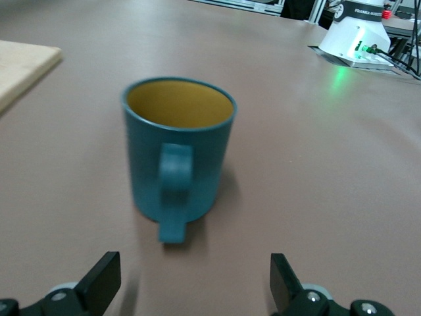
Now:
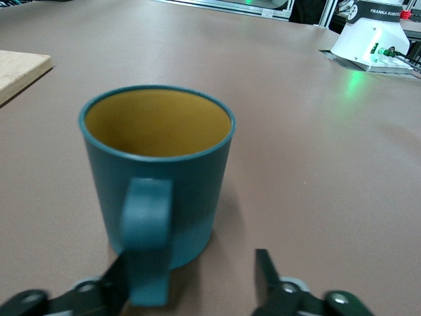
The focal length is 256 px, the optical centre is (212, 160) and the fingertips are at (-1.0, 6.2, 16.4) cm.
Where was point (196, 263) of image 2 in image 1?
[203, 220]
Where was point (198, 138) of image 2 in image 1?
[207, 117]
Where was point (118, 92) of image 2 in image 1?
[148, 81]
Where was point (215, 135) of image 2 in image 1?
[220, 115]
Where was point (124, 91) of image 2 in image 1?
[150, 80]
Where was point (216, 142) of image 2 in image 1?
[221, 120]
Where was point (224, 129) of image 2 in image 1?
[227, 111]
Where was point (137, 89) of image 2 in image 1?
[160, 78]
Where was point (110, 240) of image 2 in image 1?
[136, 201]
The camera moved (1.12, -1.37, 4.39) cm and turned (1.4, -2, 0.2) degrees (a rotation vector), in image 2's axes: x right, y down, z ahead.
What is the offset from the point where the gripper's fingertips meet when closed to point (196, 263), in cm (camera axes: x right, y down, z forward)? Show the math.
Match in image 1: (203, 220)
Lens distortion: small
Corrected for the turn = (203, 220) rotated by (-1.4, 2, -0.2) degrees = (212, 227)
Shift in y = 227 - 263 = -36 px
Pixels from centre = 227 - 160 = 67 px
Depth = (focal length * move down - pixels from centre * move ahead) / shift = (256 * (-1.37) - 67 * 4.39) / (-36) = (-350.72 - 294.13) / (-36) = -644.85 / (-36) = 17.9 cm
Right of the camera = (x - centre x) * depth / focal length = (196 - 212) * 17.9 / 256 = -1.1 cm
Down from the camera = (y - centre y) * depth / focal length = (263 - 160) * 17.9 / 256 = 7.2 cm
Offset = (right, down, depth) - fingertips = (-1.1, 7.2, 17.9) - (-1.0, 6.2, 16.4) = (-0.1, 1.0, 1.5) cm
Between the fingers? maybe
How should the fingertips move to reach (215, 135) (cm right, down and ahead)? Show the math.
Match in image 1: (220, 115)
Lens distortion: small
Corrected for the turn = (220, 115) rotated by (-1.4, 2, -0.2) degrees = (229, 121)
Shift in x = 229 - 215 = 14 px
Pixels from centre = 229 - 212 = 17 px
Depth = (focal length * move right - pixels from centre * move ahead) / shift = (256 * 1.12 - 17 * 4.39) / 14 = (286.72 - 74.63) / 14 = 212.09 / 14 = 15.1 cm
Right of the camera = (x - centre x) * depth / focal length = (215 - 212) * 15.1 / 256 = 0.2 cm
Down from the camera = (y - centre y) * depth / focal length = (135 - 160) * 15.1 / 256 = -1.5 cm
Offset = (right, down, depth) - fingertips = (0.2, -1.5, 15.1) - (-1.0, 6.2, 16.4) = (1.2, -7.7, -1.3) cm
Between the fingers? no
